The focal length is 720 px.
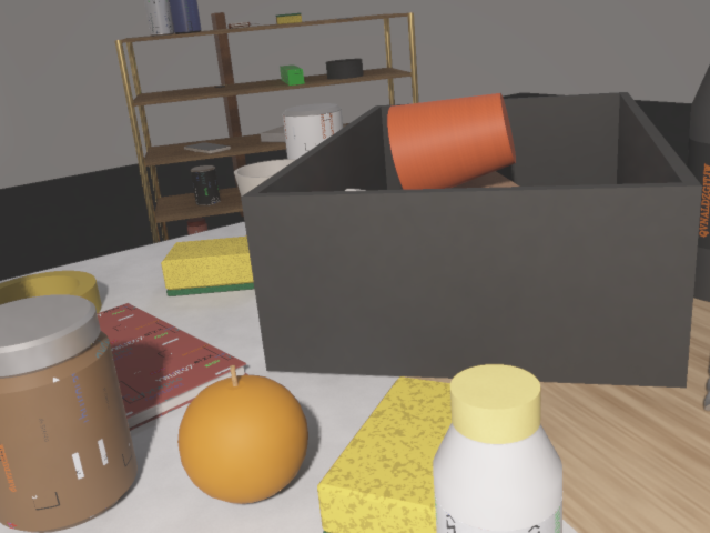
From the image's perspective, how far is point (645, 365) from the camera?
1.361 feet

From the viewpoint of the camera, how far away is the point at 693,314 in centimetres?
50.2

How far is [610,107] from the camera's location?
0.718 metres

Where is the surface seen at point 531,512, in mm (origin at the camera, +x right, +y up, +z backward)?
(58, -80, -233)

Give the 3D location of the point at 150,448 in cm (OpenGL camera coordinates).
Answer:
(-11.7, -10.3, -41.0)

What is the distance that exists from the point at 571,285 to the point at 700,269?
0.167 m

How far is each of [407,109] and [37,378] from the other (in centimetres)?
40.1

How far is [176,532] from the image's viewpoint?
34.0 centimetres

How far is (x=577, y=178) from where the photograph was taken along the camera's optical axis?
2.461 feet

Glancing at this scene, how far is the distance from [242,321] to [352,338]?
14.3cm

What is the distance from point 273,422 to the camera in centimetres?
33.4

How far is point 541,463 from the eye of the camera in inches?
9.29

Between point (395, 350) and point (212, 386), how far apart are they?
13.8 cm

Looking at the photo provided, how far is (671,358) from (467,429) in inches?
8.90

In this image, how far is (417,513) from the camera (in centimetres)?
29.1

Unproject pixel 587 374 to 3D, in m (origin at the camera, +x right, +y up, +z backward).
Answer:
(0.138, -0.064, -0.425)

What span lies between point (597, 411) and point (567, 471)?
6.0 centimetres

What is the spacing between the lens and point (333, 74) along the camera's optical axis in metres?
2.101
